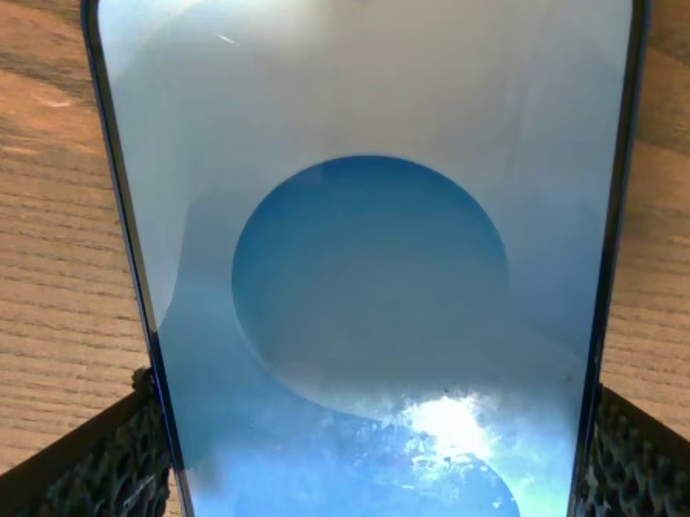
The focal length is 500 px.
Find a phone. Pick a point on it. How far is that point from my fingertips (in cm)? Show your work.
Where the fingertips would meet: pixel (375, 417), depth ≈ 9.5 cm
Phone: pixel (368, 114), depth ≈ 6.9 cm
Forward = object depth − fingertip depth = 6.9 − 9.5 = -2.6 cm
Right of the fingertips ≈ -0.1 cm
Down from the fingertips ≈ -5.1 cm
Straight-line distance = √(forward² + right² + down²) = √((-2.6)² + (-0.1)² + (-5.1)²) = 5.7 cm
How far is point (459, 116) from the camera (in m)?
0.069
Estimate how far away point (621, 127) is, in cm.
6.9
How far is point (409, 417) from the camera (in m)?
0.085
